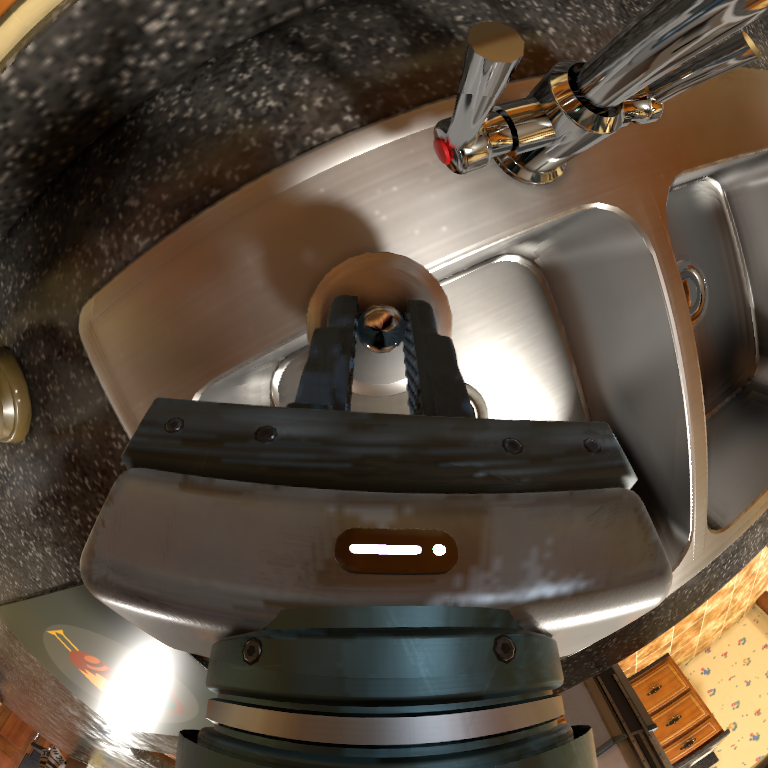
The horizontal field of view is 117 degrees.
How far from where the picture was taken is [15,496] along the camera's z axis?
0.23m

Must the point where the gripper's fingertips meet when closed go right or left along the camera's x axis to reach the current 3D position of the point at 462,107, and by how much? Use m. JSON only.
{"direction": "right", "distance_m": 0.027}

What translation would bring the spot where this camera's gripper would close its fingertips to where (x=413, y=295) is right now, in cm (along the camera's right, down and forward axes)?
(1.4, -1.0, 0.2)

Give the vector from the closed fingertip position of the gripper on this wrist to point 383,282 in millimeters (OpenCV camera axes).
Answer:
(1, -16, 0)

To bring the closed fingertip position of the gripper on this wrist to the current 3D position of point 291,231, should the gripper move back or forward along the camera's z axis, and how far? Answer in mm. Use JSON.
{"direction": "forward", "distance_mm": 36}

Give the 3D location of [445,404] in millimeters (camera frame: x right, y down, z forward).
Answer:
(17, 6, 102)

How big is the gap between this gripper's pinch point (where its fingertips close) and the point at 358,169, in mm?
100

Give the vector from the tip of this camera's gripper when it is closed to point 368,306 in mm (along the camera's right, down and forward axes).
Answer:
(-6, -5, 2)

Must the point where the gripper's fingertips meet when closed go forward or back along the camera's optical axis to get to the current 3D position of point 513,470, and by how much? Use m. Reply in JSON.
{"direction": "back", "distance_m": 0.092}

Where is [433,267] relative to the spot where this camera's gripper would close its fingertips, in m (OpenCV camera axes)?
(0.030, -0.038, 0.046)

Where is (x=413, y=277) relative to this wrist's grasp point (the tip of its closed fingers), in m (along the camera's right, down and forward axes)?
(0.014, -0.018, 0.001)

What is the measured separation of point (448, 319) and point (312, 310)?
0.204 feet

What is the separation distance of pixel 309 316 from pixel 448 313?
6.4cm

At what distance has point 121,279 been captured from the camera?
7.70 inches

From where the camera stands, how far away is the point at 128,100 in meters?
0.16

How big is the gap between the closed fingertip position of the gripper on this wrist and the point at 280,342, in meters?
0.08

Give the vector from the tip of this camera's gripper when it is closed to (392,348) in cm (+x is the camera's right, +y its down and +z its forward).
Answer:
(0.5, 1.5, -1.1)

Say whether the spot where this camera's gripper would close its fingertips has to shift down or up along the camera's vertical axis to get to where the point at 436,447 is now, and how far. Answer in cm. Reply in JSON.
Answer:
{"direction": "down", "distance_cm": 4.1}

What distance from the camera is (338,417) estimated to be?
0.08 metres

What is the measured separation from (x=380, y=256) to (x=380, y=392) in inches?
2.47
